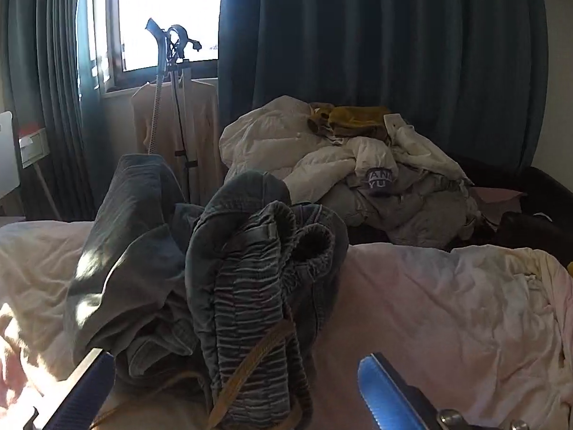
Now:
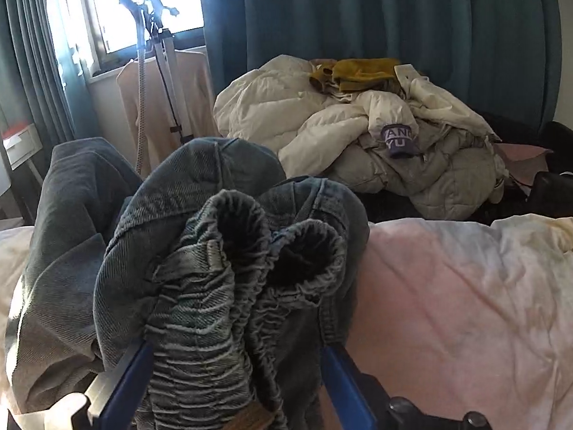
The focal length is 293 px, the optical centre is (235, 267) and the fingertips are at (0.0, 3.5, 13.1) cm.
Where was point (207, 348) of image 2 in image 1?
[264, 279]
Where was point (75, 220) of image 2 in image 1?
[152, 211]
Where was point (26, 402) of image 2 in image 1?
[86, 347]
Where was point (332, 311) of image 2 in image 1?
[321, 293]
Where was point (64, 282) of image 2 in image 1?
[151, 248]
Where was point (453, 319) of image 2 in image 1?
[410, 311]
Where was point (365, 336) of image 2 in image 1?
[343, 318]
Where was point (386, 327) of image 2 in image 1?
[358, 313]
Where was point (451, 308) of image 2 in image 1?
[409, 304]
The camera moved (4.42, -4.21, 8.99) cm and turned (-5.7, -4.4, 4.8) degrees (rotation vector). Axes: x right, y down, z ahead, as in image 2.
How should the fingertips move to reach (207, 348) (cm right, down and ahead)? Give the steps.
Same point in image 1: (264, 279)
Lens distortion: small
With the camera's turn undone = (264, 279) rotated by (5.7, 4.4, -4.8) degrees = (287, 246)
Parallax in y = 246 − 348 = -102 px
Pixels from centre = 246 − 267 = -21 px
Depth = (focal length × move down − pixels from centre × move ahead) ÷ parallax = (293 × (-4.21) − (-21) × 8.99) ÷ (-102) = (-1233.53 − (-188.79)) ÷ (-102) = -1044.74 ÷ (-102) = 10.2 cm
Right of the camera = (x − centre x) × depth ÷ focal length = (207 − 235) × 10.2 ÷ 293 = -1.0 cm
Down from the camera = (y − centre y) × depth ÷ focal length = (348 − 267) × 10.2 ÷ 293 = 2.8 cm
From the fingertips = (right, down, depth) − fingertips = (-1.0, 2.8, 10.2) − (0.0, 3.5, 13.1) = (-1.0, -0.7, -2.9) cm
Between the fingers? maybe
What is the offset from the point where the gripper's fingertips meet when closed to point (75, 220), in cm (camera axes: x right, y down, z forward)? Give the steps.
Same point in image 1: (152, 211)
Lens distortion: too large to triangulate
Depth ≈ 17.3 cm
Right of the camera ≈ -10.7 cm
Down from the camera ≈ -3.1 cm
From the fingertips = (right, down, depth) − fingertips = (-10.7, -3.1, 17.3) − (0.0, 3.5, 13.1) = (-10.7, -6.6, 4.2) cm
Between the fingers? no
